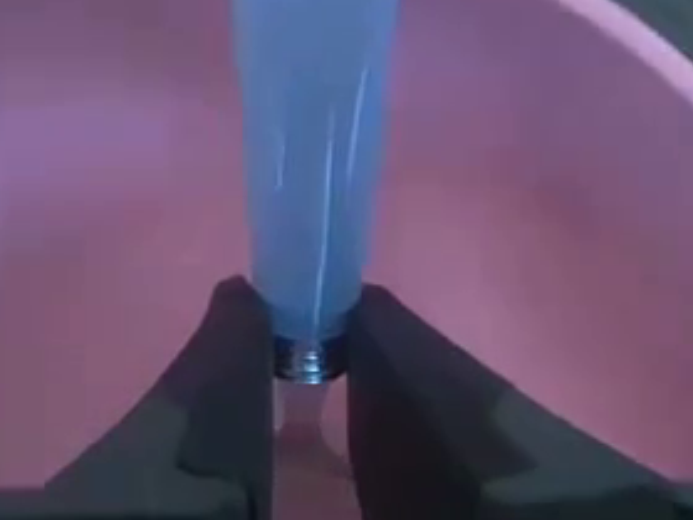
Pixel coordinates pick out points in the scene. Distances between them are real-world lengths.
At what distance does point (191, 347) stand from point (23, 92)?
0.159 feet

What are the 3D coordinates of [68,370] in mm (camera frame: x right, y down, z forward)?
(-45, 18, 127)

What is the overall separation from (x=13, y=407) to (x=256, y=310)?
56 millimetres

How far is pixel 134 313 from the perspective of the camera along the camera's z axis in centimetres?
13.1

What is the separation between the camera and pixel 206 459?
0.202 ft

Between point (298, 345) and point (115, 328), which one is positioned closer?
point (298, 345)

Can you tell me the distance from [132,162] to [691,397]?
83mm

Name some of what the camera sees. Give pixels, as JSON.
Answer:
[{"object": "spoon", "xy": [313, 23]}]

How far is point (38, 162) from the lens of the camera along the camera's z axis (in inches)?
4.42

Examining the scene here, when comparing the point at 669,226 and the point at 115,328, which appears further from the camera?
the point at 115,328

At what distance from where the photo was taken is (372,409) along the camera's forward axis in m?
0.09

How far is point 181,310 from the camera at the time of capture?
135 mm

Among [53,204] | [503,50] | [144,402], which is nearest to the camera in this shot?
[144,402]

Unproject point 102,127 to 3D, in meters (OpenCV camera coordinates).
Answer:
(-0.036, -0.020, 0.115)

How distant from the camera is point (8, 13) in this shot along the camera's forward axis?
9.6 centimetres

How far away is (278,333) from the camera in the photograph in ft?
0.34

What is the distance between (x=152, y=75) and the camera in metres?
0.11

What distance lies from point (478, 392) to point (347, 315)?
2.6cm
